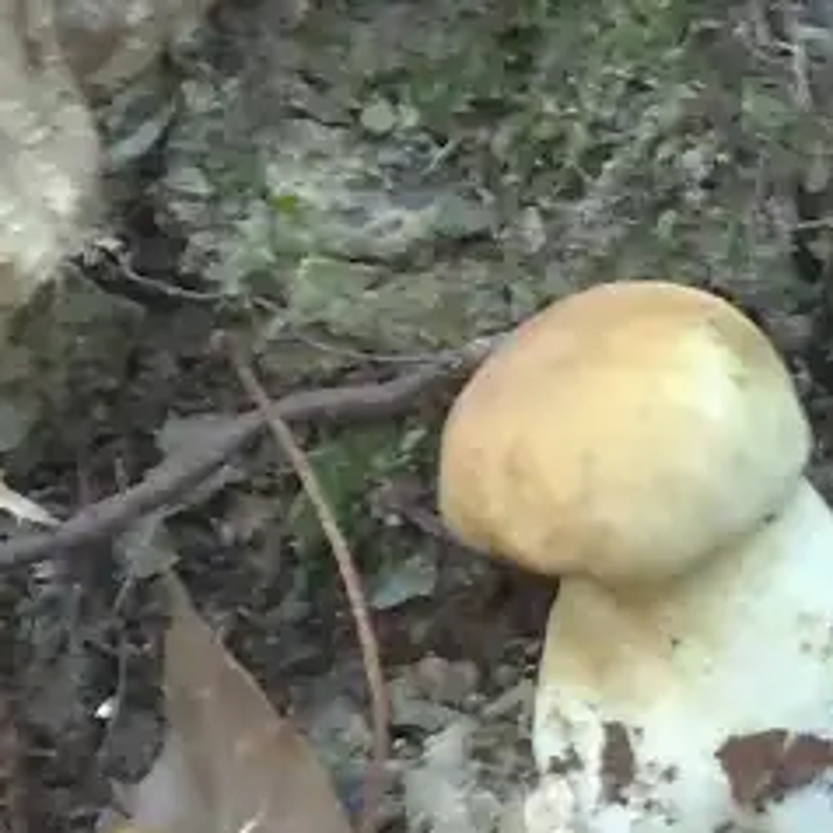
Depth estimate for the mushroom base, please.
approx. 17.4 in
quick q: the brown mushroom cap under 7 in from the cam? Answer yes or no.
no
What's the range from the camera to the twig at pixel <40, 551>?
approx. 18.7 in
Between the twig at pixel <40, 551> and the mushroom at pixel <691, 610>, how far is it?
approx. 3.4 in
